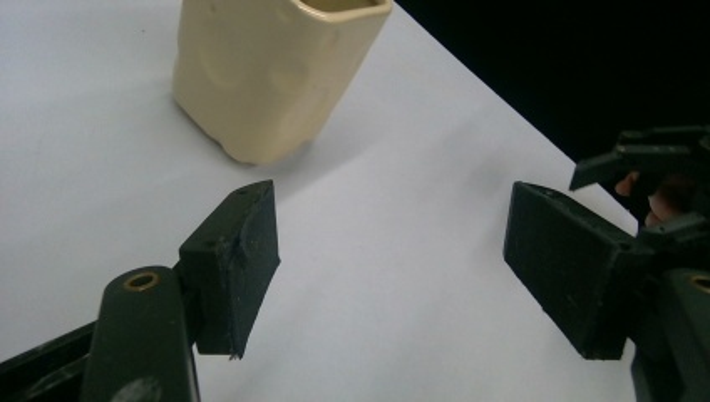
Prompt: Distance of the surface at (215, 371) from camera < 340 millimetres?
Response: yes

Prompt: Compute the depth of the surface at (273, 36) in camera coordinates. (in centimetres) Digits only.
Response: 16.0

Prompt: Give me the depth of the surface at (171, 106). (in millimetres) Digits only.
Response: 229

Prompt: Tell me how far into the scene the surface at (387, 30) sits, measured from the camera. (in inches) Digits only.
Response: 17.6

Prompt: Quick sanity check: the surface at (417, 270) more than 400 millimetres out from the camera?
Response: no

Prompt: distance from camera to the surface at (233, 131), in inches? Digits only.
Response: 8.1

